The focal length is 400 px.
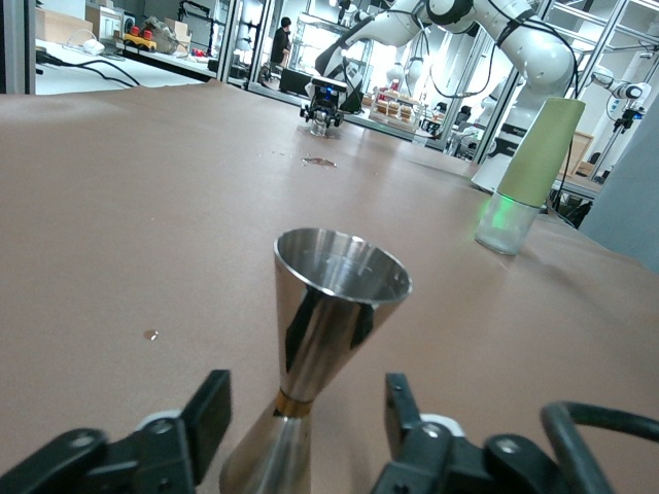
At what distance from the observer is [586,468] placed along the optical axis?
0.120m

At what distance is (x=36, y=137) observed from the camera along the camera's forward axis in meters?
0.487

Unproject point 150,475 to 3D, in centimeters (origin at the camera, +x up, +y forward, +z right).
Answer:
(-4.9, 8.7, -4.0)

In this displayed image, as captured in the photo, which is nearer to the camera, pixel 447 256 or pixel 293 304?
pixel 293 304

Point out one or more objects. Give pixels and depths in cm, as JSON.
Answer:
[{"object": "silvery hourglass jigger", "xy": [320, 340], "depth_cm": 12.9}]

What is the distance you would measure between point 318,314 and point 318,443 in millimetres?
120

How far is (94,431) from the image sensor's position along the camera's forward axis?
0.361 ft

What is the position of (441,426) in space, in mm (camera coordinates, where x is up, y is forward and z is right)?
(-51, 114, 31)

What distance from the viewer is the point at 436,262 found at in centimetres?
50.7

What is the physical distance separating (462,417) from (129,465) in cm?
21.7

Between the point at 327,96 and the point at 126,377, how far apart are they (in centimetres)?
116.0

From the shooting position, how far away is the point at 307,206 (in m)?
0.557

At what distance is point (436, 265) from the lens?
50.0 cm

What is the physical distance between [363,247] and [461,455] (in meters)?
0.078

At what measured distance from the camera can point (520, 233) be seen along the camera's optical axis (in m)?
0.616

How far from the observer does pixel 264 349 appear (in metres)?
0.263

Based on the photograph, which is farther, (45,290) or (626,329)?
(626,329)

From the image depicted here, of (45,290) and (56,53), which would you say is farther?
(56,53)
